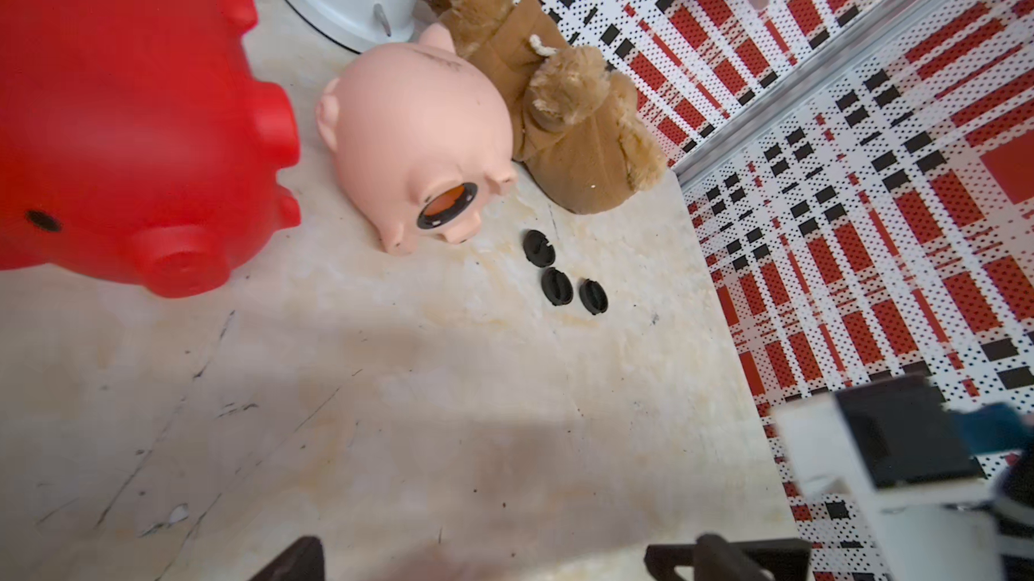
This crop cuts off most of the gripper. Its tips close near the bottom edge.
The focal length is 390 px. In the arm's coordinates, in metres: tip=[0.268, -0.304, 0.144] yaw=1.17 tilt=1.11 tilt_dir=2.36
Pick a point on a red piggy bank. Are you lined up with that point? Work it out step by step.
Red piggy bank: at (124, 139)
Where the gripper would land if lowered vertically: (344, 565)
Gap right in the picture ≈ -0.114 m
Gap up in the picture ≈ 0.104 m
Picture right, in the arm's axes = (cos(yaw), sin(yaw)) = (cos(1.17), sin(1.17)) = (0.390, 0.921)
Picture up, in the arm's axes = (-sin(yaw), cos(yaw)) = (-0.921, 0.390)
Move = gap right × picture right + gap up × picture up = -0.114 × (0.390, 0.921) + 0.104 × (-0.921, 0.390) = (-0.140, -0.064) m
Goal = tip + move = (0.268, -0.304) + (-0.140, -0.064) = (0.128, -0.368) m
Distance to move = √((-0.140)² + (-0.064)²) = 0.154 m
Lined up (within 0.02 m)? 0.154 ≥ 0.02, so no
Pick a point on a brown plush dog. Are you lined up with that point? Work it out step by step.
Brown plush dog: at (590, 154)
Where the gripper would land if lowered vertically: (344, 565)
Gap right in the picture ≈ 0.131 m
Gap up in the picture ≈ 0.301 m
Picture right, in the arm's axes = (cos(yaw), sin(yaw)) = (cos(1.17), sin(1.17)) = (0.390, 0.921)
Picture up, in the arm's axes = (-sin(yaw), cos(yaw)) = (-0.921, 0.390)
Move = gap right × picture right + gap up × picture up = 0.131 × (0.390, 0.921) + 0.301 × (-0.921, 0.390) = (-0.226, 0.238) m
Goal = tip + move = (0.268, -0.304) + (-0.226, 0.238) = (0.042, -0.066) m
Distance to move = √((-0.226)² + 0.238²) = 0.328 m
Lined up (within 0.02 m)? 0.328 ≥ 0.02, so no
